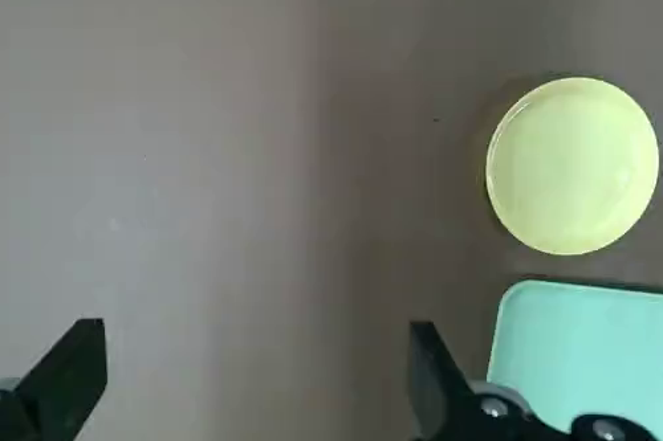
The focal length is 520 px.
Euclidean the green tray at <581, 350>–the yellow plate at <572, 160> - 21.2 cm
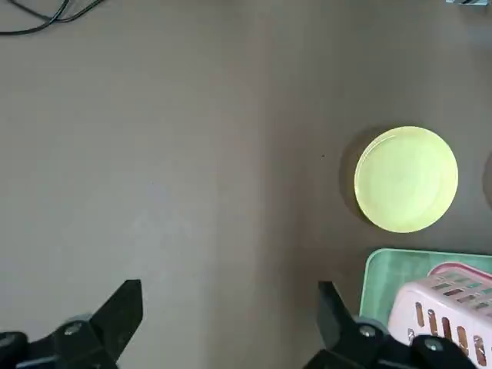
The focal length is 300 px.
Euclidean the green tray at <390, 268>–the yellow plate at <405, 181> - 16.3 cm
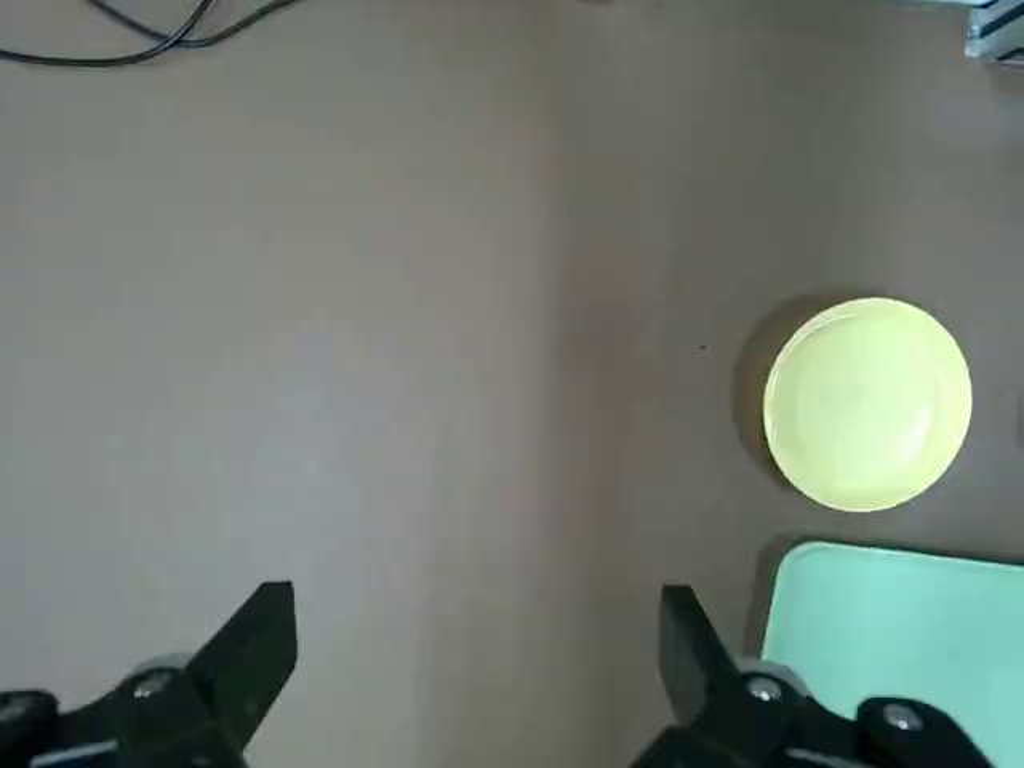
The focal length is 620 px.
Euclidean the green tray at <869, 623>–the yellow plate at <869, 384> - 22.0 cm
